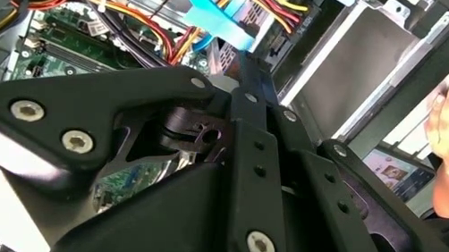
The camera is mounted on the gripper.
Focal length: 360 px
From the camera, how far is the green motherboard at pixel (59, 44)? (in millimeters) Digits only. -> 308
